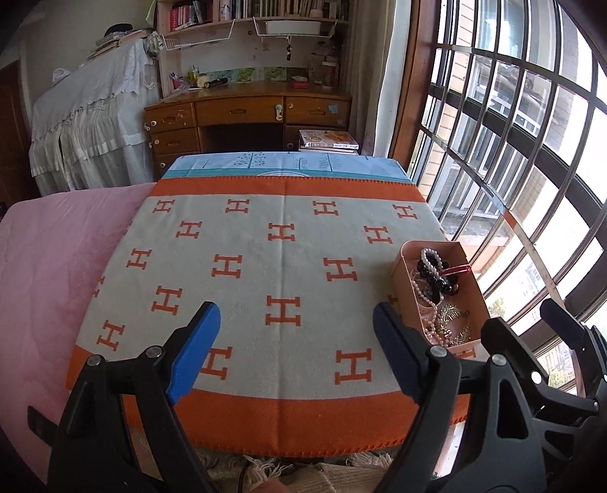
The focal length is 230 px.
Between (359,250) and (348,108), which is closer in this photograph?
(359,250)

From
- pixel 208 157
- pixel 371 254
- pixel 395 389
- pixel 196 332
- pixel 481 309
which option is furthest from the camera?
pixel 208 157

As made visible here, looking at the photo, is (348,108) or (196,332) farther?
(348,108)

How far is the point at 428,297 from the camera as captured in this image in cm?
30.0

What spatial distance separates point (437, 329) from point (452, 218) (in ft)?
4.814

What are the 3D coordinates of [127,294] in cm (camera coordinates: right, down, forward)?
(-27.3, 9.0, 29.4)

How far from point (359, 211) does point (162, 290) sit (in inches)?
15.10

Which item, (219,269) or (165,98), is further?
(165,98)

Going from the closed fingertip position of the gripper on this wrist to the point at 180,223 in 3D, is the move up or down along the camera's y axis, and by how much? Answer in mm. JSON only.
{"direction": "up", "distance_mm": 64}

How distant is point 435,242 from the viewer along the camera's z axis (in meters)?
0.332

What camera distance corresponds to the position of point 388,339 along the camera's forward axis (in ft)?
0.297

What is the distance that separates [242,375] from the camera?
0.235 m

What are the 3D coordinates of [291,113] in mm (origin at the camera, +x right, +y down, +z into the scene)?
(-34, -652, 1099)

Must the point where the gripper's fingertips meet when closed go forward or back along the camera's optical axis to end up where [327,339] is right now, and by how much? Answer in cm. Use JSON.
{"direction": "forward", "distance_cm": 14.2}

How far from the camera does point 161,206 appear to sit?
1.466ft

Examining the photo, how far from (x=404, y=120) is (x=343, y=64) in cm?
64.2

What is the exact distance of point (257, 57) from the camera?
1258 mm

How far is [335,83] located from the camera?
3.866ft

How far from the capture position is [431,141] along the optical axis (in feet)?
2.533

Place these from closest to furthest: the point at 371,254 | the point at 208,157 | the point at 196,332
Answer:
the point at 196,332, the point at 371,254, the point at 208,157

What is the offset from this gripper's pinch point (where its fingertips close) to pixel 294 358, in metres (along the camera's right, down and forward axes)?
(-0.003, 0.110, 0.123)

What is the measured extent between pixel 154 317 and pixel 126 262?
13.9 cm

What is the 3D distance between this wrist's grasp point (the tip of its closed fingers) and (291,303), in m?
0.186

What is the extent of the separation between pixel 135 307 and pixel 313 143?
0.878 metres

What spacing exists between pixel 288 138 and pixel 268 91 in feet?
0.958

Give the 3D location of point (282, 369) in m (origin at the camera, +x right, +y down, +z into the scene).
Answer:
(-0.017, 0.155, 0.244)

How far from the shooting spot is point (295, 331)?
28.0 centimetres
